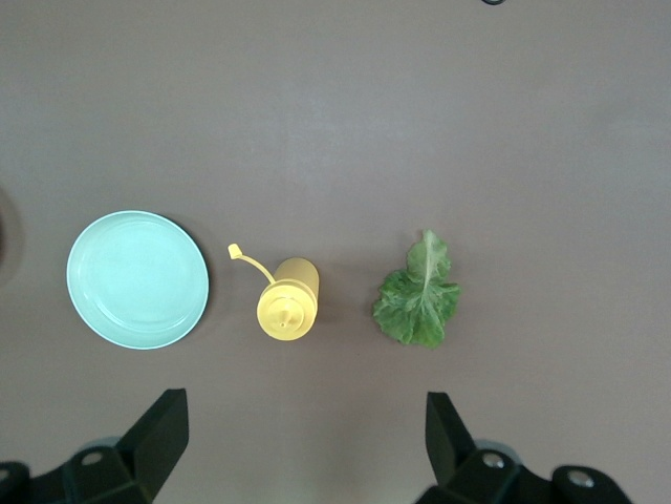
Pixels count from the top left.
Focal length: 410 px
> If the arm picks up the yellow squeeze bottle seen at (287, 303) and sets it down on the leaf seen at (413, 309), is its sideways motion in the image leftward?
No.
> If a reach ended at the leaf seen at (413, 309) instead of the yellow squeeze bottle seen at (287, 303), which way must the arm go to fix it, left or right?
Left.
